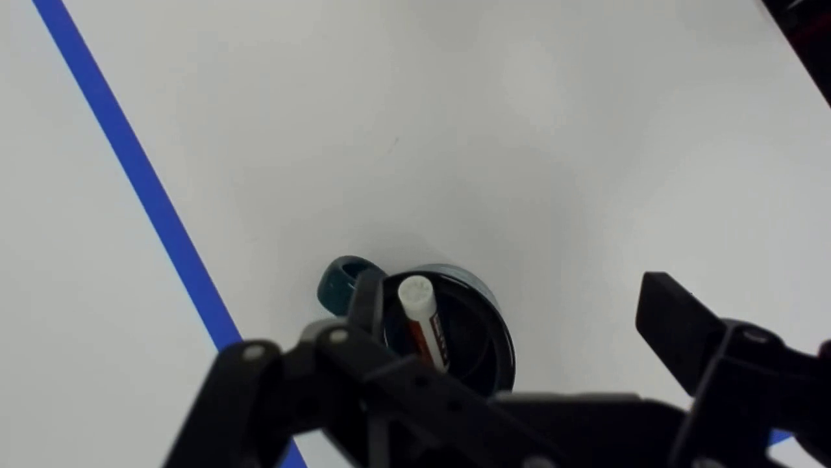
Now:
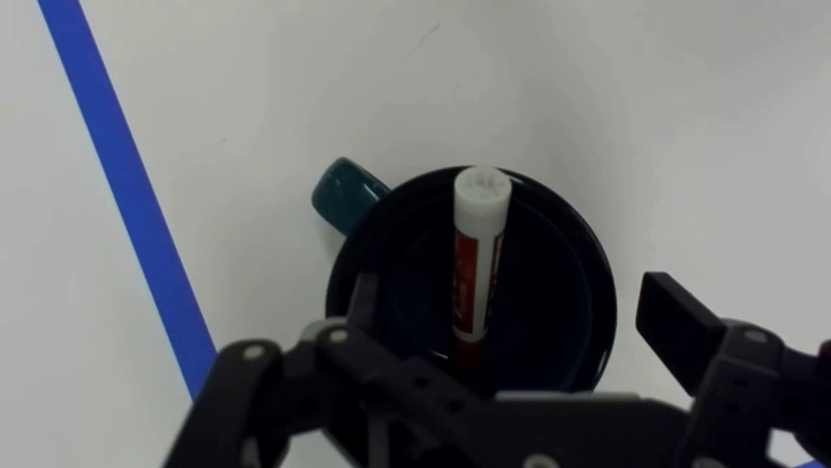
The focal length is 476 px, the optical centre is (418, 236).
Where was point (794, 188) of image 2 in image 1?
[672, 231]
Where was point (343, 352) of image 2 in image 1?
on the gripper
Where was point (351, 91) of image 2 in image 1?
[338, 192]
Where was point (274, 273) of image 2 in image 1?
[299, 328]
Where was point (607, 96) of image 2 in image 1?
[525, 176]
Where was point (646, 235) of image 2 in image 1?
[564, 276]
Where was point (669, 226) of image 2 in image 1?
[580, 268]
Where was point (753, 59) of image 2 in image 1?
[630, 137]
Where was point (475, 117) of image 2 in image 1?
[429, 202]
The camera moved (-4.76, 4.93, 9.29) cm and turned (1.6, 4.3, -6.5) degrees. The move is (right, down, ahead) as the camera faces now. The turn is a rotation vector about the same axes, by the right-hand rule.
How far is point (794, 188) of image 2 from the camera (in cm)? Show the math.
Match in image 1: (672, 231)
Lens distortion: small
With the camera's turn undone = (672, 231) rotated by (-1.6, -4.3, 6.5) degrees = (626, 270)
Shift in x = 626 - 794 = -168 px
Pixels from centre = 626 - 418 = 208 px
Depth = (focal length * move right - pixels from centre * move ahead) / shift = (476 * (-4.76) - 208 * 9.29) / (-168) = (-2265.76 - 1932.32) / (-168) = -4198.08 / (-168) = 25.0 cm
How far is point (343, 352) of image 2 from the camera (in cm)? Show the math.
Match in image 1: it moves with the camera, so can't triangulate
Depth by eye: about 10.8 cm
